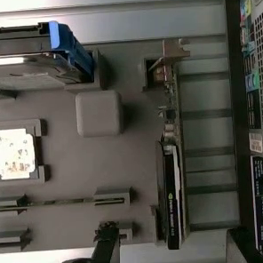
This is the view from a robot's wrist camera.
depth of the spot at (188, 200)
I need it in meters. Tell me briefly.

Depth: 0.366 meters.

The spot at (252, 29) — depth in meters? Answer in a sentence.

Its depth is about 0.310 meters.

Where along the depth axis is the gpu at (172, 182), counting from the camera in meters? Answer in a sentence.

The depth is 0.285 meters.

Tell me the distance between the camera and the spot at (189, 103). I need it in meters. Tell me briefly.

0.364 meters, roughly.

